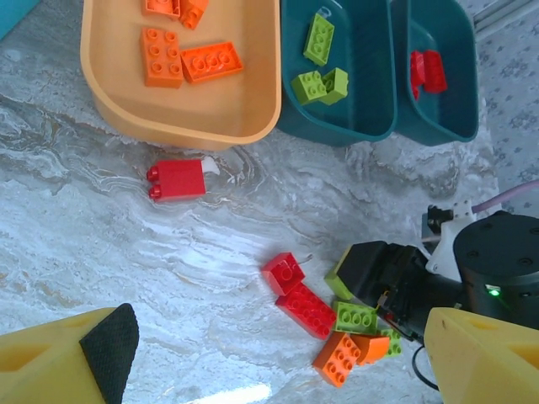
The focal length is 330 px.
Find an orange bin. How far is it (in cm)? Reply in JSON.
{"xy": [185, 134], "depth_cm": 25.5}
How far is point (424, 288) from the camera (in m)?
0.28
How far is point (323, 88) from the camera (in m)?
0.40
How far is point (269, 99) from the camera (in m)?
0.31
